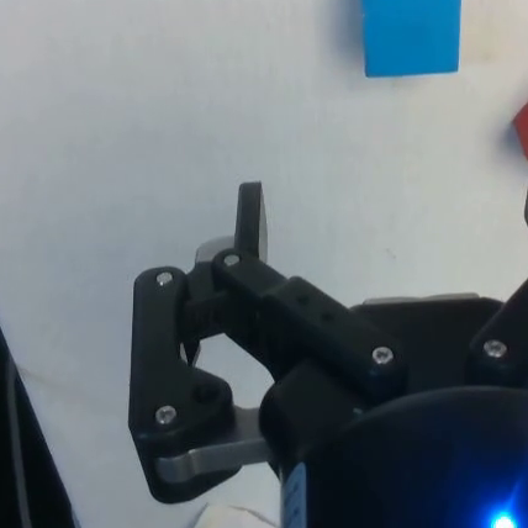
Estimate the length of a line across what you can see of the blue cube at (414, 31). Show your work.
True span ≈ 4.7 cm
Edge pixels: (364, 31), (459, 31)
Span in pixels = 459 - 364 = 95 px
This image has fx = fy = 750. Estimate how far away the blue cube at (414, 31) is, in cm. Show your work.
Distance from the camera = focal length × true span / span in pixels = 750 × 4.7 / 95 = 37.1 cm
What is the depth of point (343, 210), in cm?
50.8
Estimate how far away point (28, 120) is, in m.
0.478
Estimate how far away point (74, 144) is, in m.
0.488
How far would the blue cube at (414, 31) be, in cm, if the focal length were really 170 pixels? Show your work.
Distance from the camera = focal length × true span / span in pixels = 170 × 4.7 / 95 = 8.4 cm
